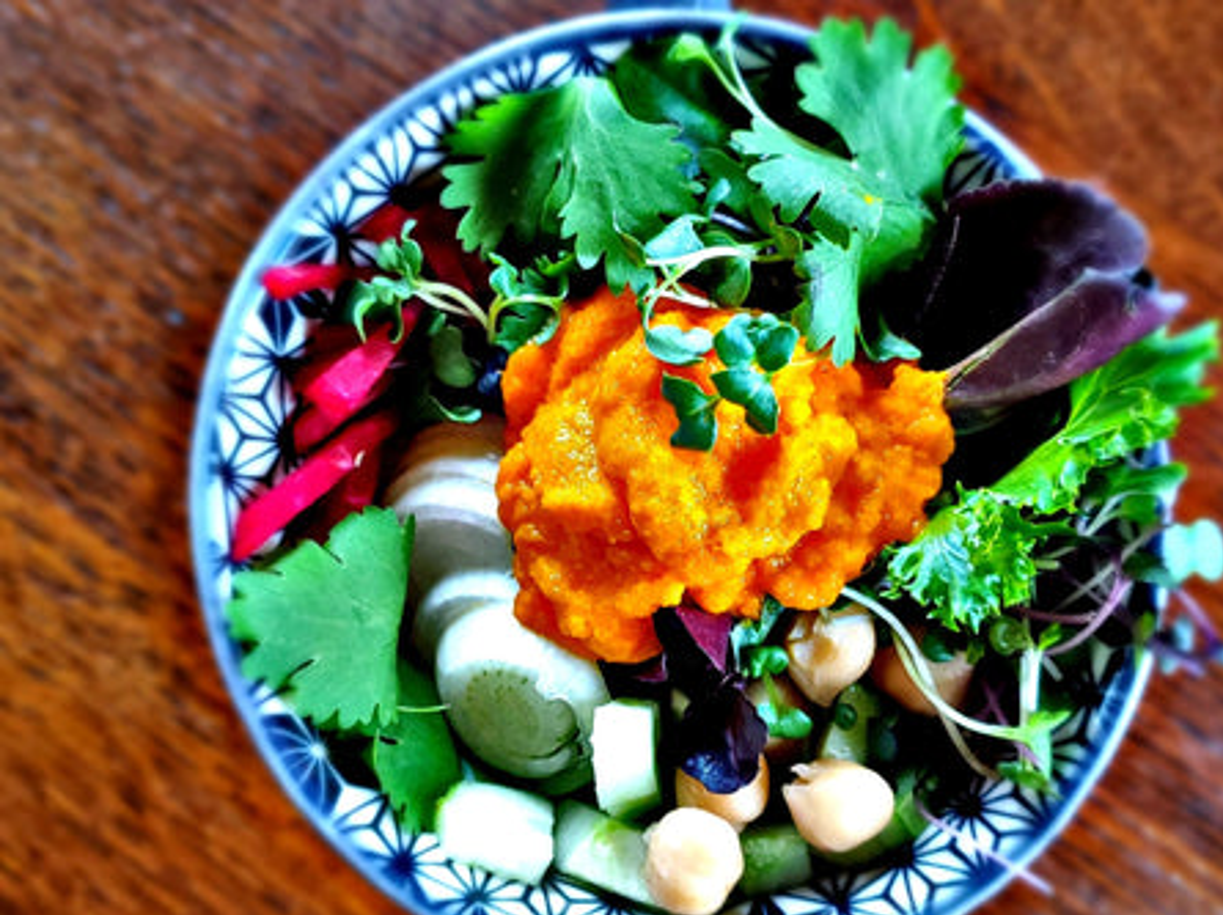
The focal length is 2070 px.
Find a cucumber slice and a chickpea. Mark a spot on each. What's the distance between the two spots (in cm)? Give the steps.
Cucumber slice: at (515, 693), depth ≈ 24.6 cm
Chickpea: at (839, 803), depth ≈ 24.2 cm
Difference across the image ≈ 4.0 cm
Depth difference = 24.6 - 24.2 = 0.4 cm
Distance = √(difference across the image² + depth difference²) = √(4.0² + 0.4²) = 4.0 cm
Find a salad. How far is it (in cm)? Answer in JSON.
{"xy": [715, 473], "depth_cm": 23.5}
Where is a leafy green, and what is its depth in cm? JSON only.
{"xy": [1053, 484], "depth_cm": 23.3}
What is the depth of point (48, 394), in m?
0.27
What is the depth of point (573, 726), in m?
0.25
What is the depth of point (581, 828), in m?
0.25
